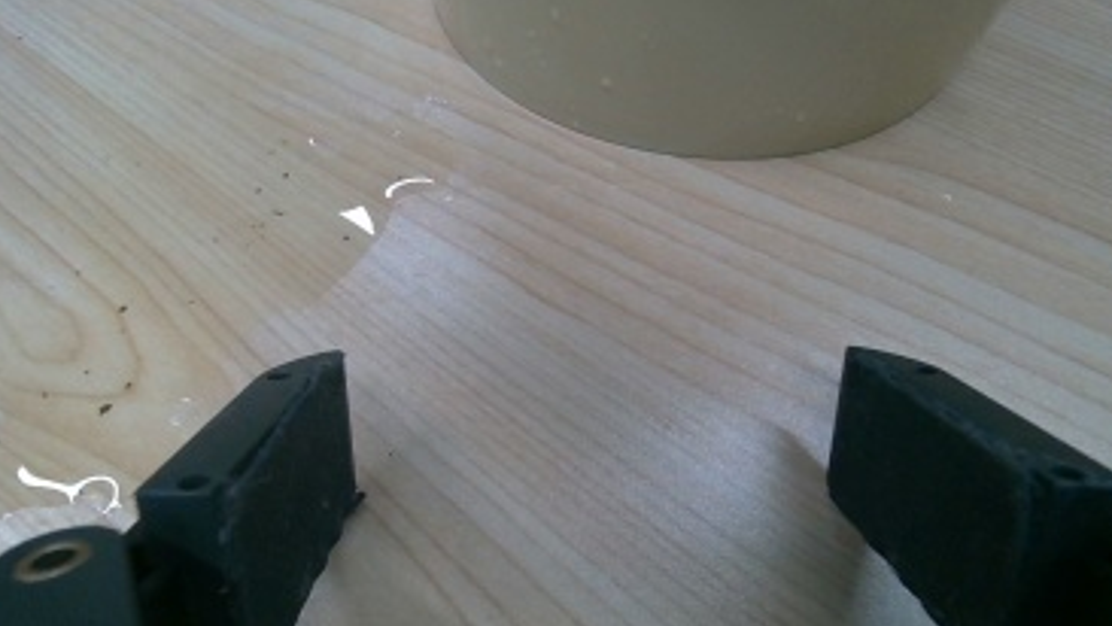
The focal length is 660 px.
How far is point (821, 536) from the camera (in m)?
0.100
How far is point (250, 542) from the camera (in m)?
0.060
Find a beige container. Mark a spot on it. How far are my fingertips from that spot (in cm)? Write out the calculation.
Where the fingertips would meet: at (588, 378), depth ≈ 11.2 cm
Beige container: at (721, 56), depth ≈ 11.6 cm
Forward = object depth - fingertip depth = 11.6 - 11.2 = 0.4 cm
Right of the fingertips ≈ 2.4 cm
Down from the fingertips ≈ -5.6 cm
Total distance = sqrt(forward^2 + right^2 + down^2) = sqrt(0.4^2 + 2.4^2 + (-5.6)^2) = 6.1 cm
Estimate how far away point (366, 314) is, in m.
0.119
